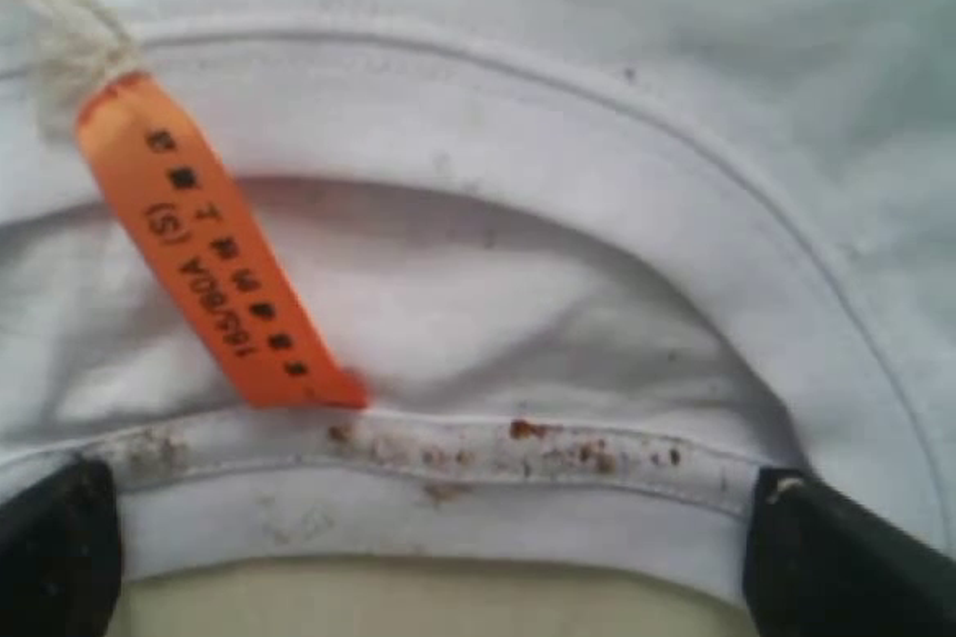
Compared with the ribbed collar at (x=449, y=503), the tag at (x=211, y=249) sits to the left in the photo.
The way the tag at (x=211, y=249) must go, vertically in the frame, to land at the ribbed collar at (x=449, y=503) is down.
